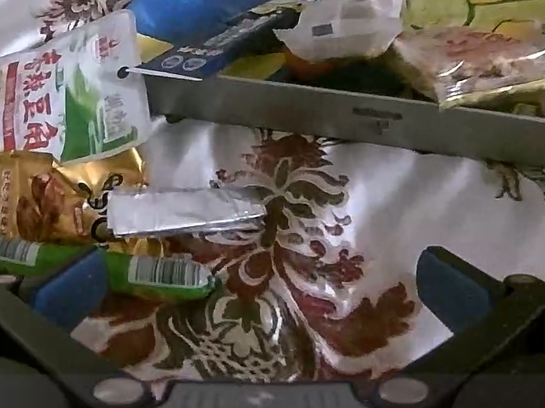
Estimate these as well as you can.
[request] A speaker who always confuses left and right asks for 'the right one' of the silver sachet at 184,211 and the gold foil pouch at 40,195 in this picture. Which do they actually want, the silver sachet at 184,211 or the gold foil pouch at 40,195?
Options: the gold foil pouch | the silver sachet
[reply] the gold foil pouch
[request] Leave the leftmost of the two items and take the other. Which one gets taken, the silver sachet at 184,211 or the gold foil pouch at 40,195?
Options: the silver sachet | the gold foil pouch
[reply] the silver sachet
